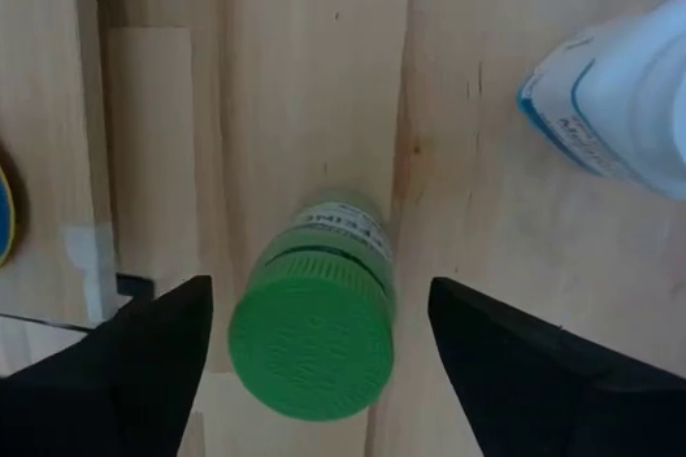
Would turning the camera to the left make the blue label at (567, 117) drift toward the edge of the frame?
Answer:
Yes
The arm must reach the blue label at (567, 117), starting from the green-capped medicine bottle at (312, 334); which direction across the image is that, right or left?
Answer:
Right
